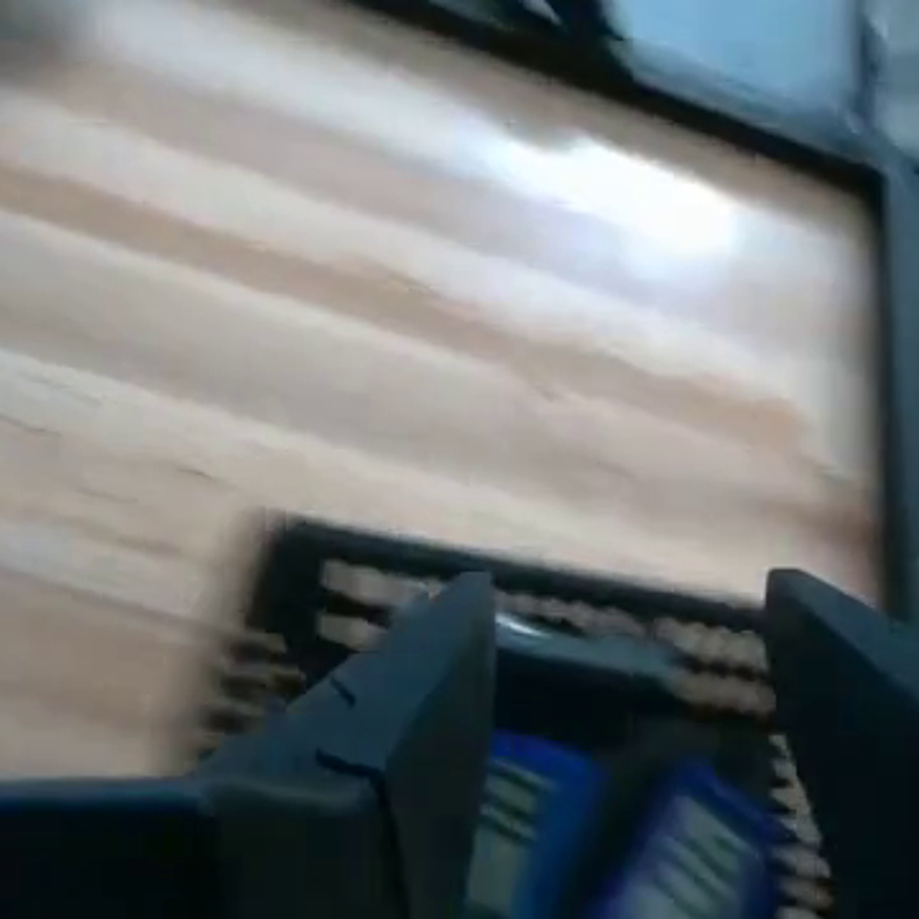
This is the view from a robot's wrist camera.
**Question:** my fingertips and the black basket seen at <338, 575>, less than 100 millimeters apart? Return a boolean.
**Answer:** true

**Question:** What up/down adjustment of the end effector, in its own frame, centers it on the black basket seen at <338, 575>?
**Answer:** down 26 millimeters

